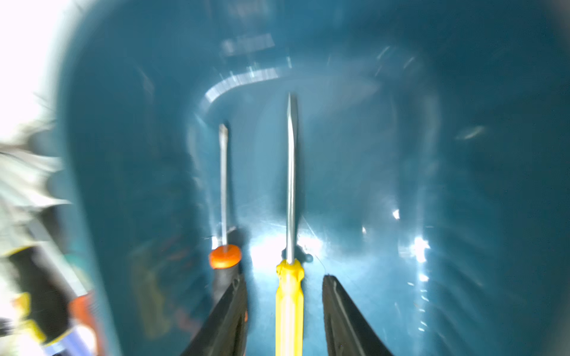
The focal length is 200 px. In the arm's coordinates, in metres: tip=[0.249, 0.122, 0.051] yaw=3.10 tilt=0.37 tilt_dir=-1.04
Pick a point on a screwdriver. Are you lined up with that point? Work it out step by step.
Screwdriver: pixel (289, 299)
Where the gripper would land: (294, 252)
Error right in the image ≈ -0.001 m
Error up in the image ≈ -0.024 m
Image right, in the arm's axes = (cos(yaw), sin(yaw)) = (cos(3.10), sin(3.10)) = (-0.999, 0.042)
Image up, in the arm's axes = (-sin(yaw), cos(yaw)) = (-0.042, -0.999)
Move = error right × image right + error up × image up = -0.001 × (-0.999, 0.042) + (-0.024) × (-0.042, -0.999) = (0.002, 0.024) m
New position = tip + move = (0.249, 0.122) + (0.002, 0.024) = (0.251, 0.146) m
Distance to move = √(0.002² + 0.024²) = 0.024 m
Lined up (within 0.02 m)? 0.024 ≥ 0.02, so no
